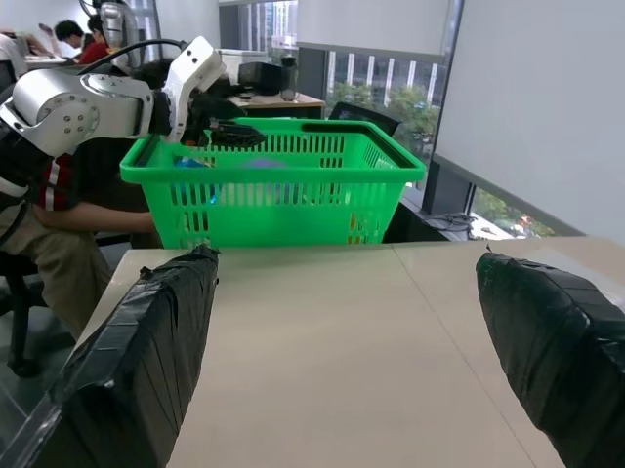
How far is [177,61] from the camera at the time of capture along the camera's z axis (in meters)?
0.405

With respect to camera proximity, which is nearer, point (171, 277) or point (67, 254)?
point (171, 277)

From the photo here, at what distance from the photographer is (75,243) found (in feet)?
3.027

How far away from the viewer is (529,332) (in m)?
0.077

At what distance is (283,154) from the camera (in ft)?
2.523

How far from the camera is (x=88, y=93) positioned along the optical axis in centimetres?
33.6

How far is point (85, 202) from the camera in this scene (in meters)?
0.911

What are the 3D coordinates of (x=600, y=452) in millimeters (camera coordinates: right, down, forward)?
(48, 36, 62)

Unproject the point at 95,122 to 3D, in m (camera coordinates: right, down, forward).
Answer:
(-0.194, -0.102, 0.353)

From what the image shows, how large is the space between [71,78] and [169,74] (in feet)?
0.331

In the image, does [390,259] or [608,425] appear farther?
[390,259]

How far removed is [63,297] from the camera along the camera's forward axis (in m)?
0.946

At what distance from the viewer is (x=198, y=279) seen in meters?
0.086

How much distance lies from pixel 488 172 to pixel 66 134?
2.887 ft

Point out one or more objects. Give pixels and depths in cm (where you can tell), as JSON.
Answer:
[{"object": "seated person", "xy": [48, 243], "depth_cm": 89.9}, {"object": "basket", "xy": [272, 175]}]

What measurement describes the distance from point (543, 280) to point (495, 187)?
939mm

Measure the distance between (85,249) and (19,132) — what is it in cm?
69.7

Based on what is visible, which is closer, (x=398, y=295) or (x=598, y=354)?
(x=598, y=354)
